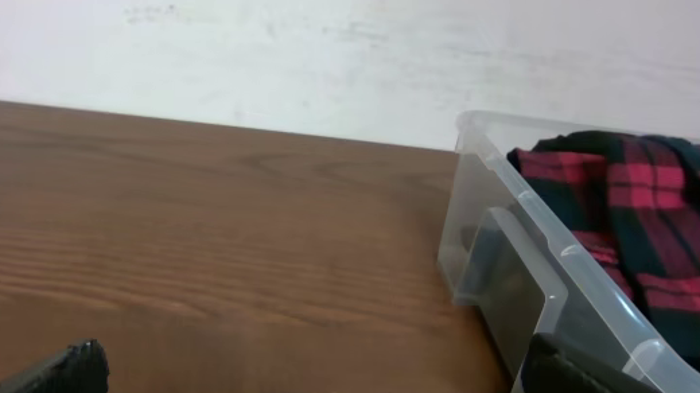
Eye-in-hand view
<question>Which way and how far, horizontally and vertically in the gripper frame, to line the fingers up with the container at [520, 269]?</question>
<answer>Right 13.3 cm / down 8.3 cm</answer>
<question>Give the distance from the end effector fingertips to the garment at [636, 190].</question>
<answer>26.2 cm</answer>
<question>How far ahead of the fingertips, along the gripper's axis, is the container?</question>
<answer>15.4 cm</answer>
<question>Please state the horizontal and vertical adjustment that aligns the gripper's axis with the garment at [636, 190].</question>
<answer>Right 19.9 cm / down 3.5 cm</answer>
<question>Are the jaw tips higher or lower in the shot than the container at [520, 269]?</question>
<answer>Lower</answer>
